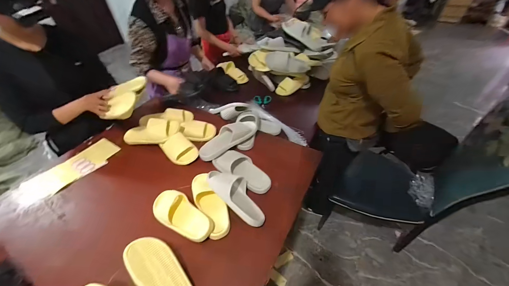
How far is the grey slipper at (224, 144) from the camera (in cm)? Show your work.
Edges: (199, 157), (255, 123)
True size across the view: about 28.2 cm
Apparent size = sqrt((255 - 199)^2 + (157 - 123)^2) = 66 px
Focal length: about 210 px
Depth = focal length * true size / apparent size = 210 * 28.2 / 66 = 89.7 cm
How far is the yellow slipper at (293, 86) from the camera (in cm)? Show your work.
Edges: (274, 91), (308, 77)
True size across the view: about 24.7 cm
Apparent size = sqrt((308 - 274)^2 + (91 - 77)^2) = 37 px
Depth = focal length * true size / apparent size = 210 * 24.7 / 37 = 140.2 cm
